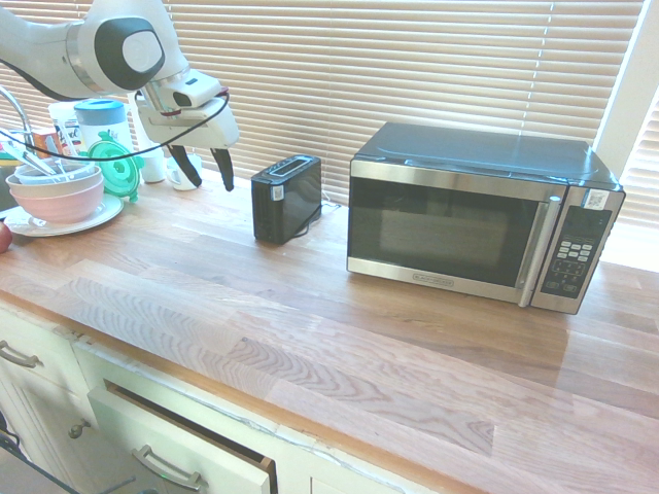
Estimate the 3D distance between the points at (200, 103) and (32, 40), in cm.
21.6
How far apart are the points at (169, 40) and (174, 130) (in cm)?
14.9
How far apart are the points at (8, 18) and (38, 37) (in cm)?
3.6
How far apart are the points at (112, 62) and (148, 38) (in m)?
0.065
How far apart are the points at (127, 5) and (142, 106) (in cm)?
19.0
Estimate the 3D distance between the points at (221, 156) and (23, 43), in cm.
29.6
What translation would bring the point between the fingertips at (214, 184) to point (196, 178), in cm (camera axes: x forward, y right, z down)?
0.9, -3.9, -1.3
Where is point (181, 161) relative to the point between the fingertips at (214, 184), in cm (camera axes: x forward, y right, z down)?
-2.0, -5.6, -4.1
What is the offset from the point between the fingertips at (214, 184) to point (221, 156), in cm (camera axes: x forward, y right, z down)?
-7.7, 3.4, -3.7
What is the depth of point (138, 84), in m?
0.554
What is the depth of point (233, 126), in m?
0.666
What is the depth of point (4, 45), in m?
0.499
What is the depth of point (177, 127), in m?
0.695
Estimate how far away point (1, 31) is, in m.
0.493
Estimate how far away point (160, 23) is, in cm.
58.4
